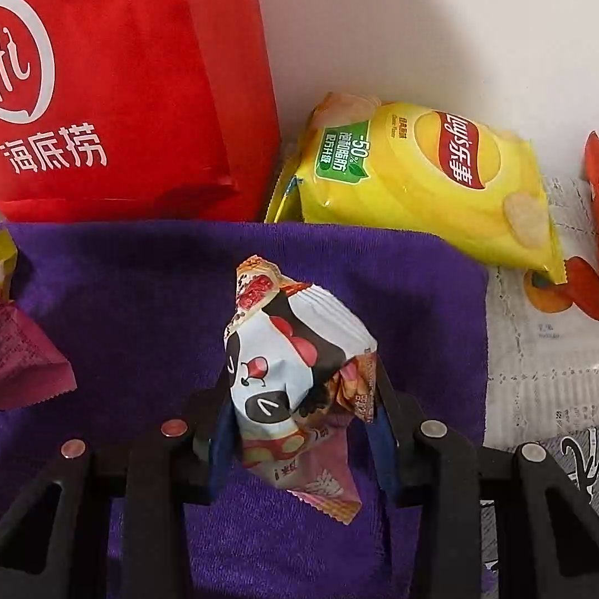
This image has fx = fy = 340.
sensor-to-white panda-print snack packet distance ... 9cm
the white panda-print snack packet_width ... 4cm
the purple towel near (137,301) depth from viewpoint ... 19cm
depth at the yellow chip bag ... 18cm
direct distance the white panda-print snack packet near (301,359)–the yellow chip bag near (373,162) ... 13cm
